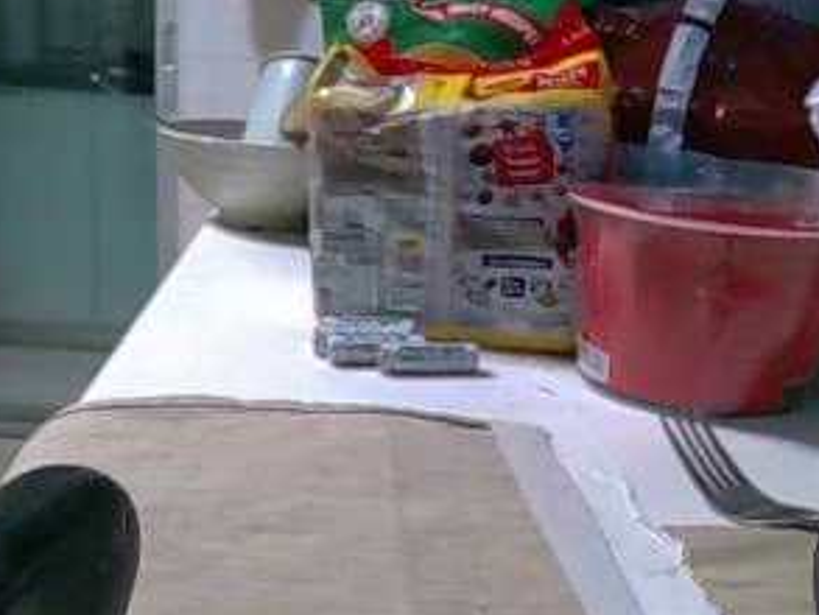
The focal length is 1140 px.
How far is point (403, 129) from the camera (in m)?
0.537
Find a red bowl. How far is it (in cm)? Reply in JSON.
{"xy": [711, 292], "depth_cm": 46.3}
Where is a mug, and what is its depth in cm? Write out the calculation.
Position in the image: (283, 68)
Endpoints: (258, 140), (293, 52)
Apparent size = √((293 - 258)² + (140 - 52)²) = 95 px
True size ≈ 6.3 cm
Depth = focal length × true size / apparent size = 1140 × 6.3 / 95 = 75.6 cm
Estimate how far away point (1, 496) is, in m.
0.090
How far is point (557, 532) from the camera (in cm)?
36.4
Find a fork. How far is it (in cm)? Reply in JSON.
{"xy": [730, 493], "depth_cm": 40.4}
